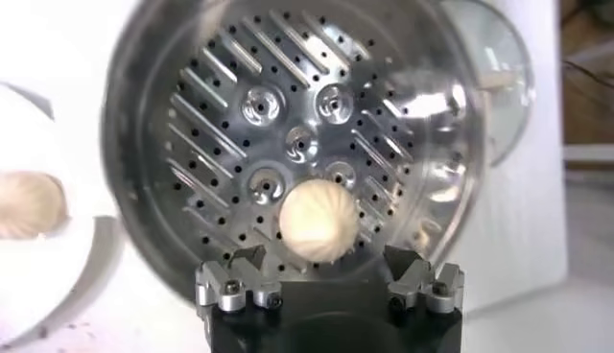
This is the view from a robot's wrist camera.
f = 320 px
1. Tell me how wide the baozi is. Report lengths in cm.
7.2
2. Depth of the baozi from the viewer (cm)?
26.9
